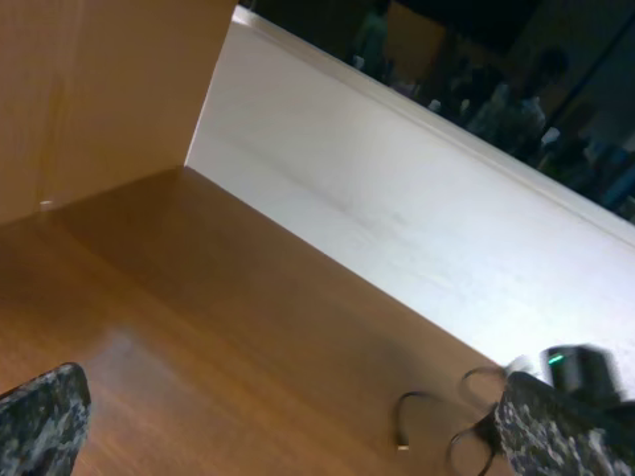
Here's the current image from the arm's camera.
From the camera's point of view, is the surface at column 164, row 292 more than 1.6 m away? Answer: no
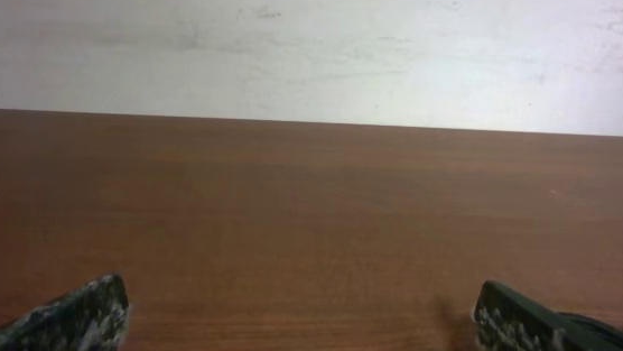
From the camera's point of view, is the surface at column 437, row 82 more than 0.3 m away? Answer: yes
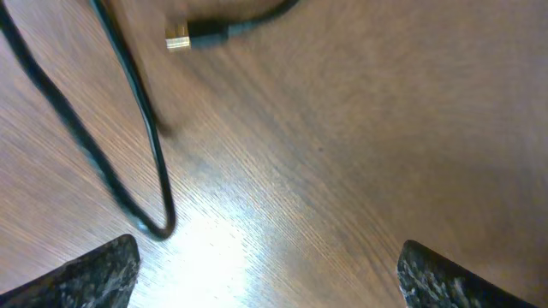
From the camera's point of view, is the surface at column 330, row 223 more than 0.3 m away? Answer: no
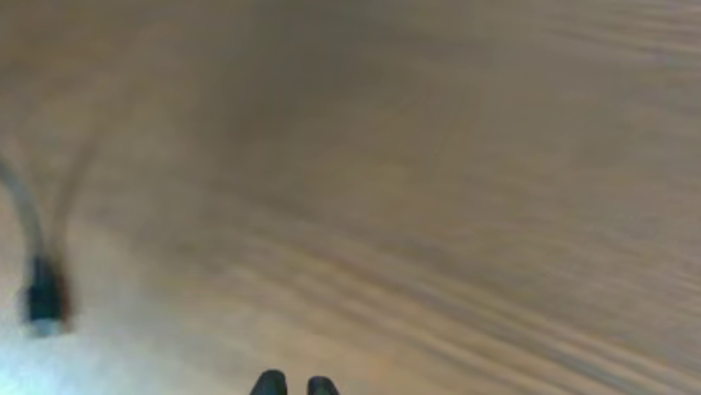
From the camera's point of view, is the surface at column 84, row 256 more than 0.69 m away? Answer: no
